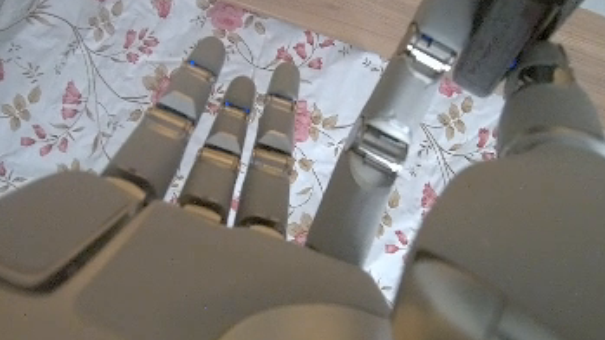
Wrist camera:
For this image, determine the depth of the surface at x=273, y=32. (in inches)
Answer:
About 24.1in.
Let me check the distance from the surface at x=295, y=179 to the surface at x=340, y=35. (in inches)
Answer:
About 8.5in.
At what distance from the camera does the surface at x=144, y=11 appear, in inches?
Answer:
About 24.3in.
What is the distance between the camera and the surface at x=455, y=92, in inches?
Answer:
About 23.8in.
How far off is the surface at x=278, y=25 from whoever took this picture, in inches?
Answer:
About 24.1in.
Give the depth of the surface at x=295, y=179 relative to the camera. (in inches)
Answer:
About 23.5in.
